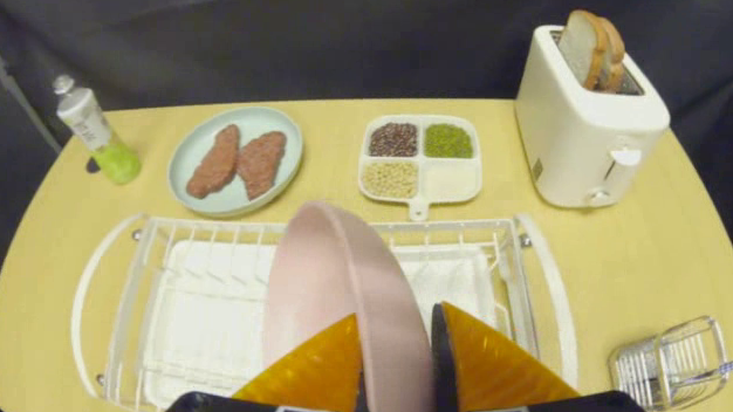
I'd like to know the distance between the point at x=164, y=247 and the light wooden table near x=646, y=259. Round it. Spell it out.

twenty-four inches

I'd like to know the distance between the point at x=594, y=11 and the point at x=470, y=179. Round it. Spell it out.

seventeen inches

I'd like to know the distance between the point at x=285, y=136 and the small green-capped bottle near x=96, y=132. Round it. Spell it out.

twelve inches

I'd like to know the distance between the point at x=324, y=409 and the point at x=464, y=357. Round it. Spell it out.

two inches

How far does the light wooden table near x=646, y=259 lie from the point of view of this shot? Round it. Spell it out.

fourteen inches

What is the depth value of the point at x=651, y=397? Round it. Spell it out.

nine inches

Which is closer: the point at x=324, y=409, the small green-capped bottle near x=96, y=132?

the point at x=324, y=409

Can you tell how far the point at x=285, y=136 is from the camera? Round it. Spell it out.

twenty-one inches

